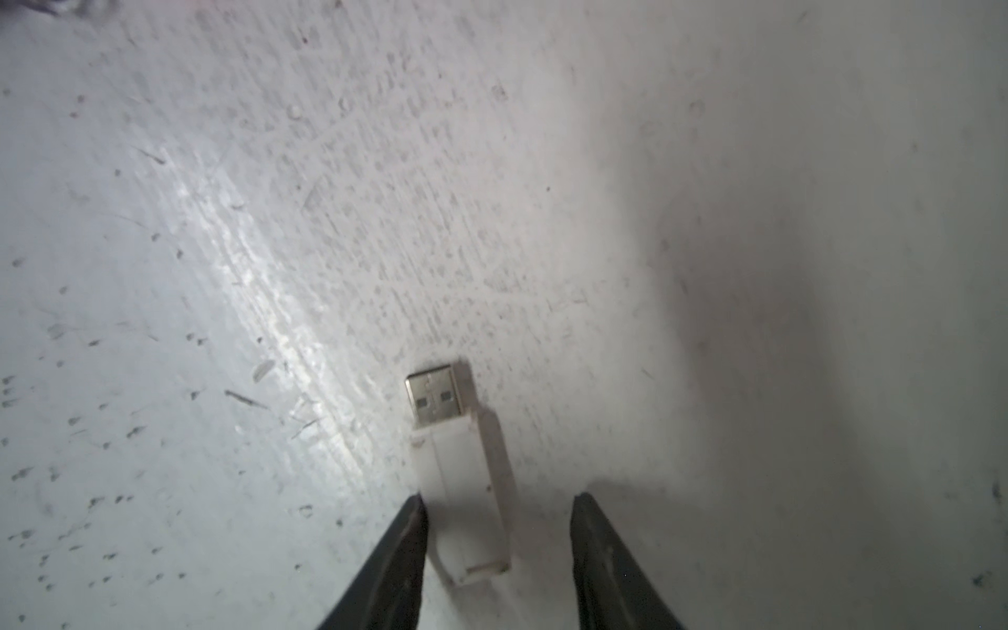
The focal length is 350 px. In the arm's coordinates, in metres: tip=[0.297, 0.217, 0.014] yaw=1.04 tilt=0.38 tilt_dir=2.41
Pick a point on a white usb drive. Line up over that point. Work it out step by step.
White usb drive: at (463, 491)
Where the gripper would land: (502, 514)
Error right in the picture ≈ -0.010 m
Error up in the picture ≈ 0.008 m
Picture right, in the arm's axes = (cos(yaw), sin(yaw)) = (cos(1.04), sin(1.04)) = (0.506, 0.862)
Picture up, in the arm's axes = (-sin(yaw), cos(yaw)) = (-0.862, 0.506)
Move = error right × picture right + error up × picture up = -0.010 × (0.506, 0.862) + 0.008 × (-0.862, 0.506) = (-0.012, -0.005) m
New position = tip + move = (0.297, 0.217) + (-0.012, -0.005) = (0.285, 0.212) m
Length of the move = √((-0.012)² + (-0.005)²) = 0.013 m
Already lined up (within 0.02 m)? 0.013 < 0.02, so yes
